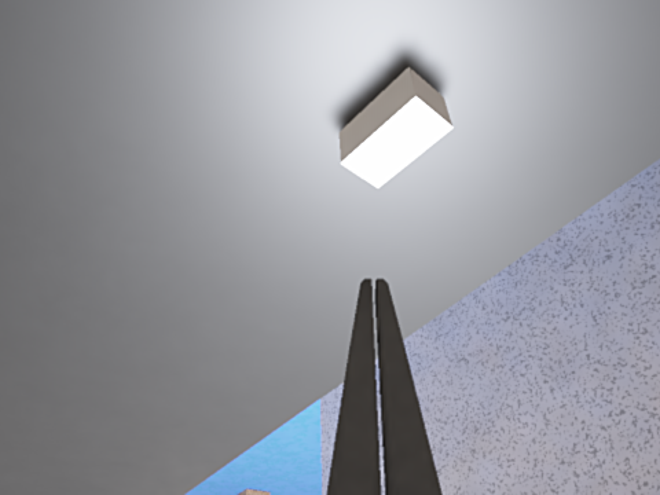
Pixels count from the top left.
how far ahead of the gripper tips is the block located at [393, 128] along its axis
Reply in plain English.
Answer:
Looking down the gripper's axis, the fingertips are behind the block located at [393, 128] by 8.3cm.
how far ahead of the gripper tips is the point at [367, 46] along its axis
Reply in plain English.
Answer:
Looking down the gripper's axis, the fingertips are behind the point at [367, 46] by 10.2cm.
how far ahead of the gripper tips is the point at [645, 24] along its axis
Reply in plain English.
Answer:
Looking down the gripper's axis, the fingertips are behind the point at [645, 24] by 10.6cm.
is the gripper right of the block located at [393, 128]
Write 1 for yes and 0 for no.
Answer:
0
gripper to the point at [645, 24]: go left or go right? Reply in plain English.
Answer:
For alignment with the point at [645, 24], the direction of travel is right.
